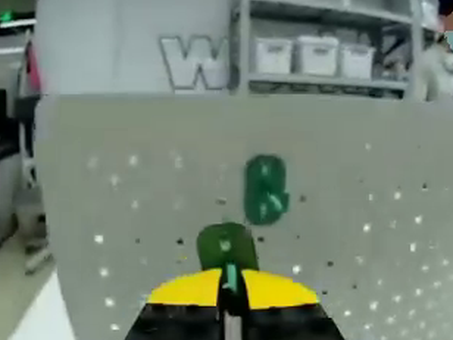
Depth reading at the white pegboard?
=> 7.7in or so.
Compute the depth of the green hook in camera coordinates.
=> About 4.7in.
Is the green mounting plate's width bigger than 0.44in?
=> Yes
the depth at the green mounting plate?
=> The camera is 7.3in from the green mounting plate.
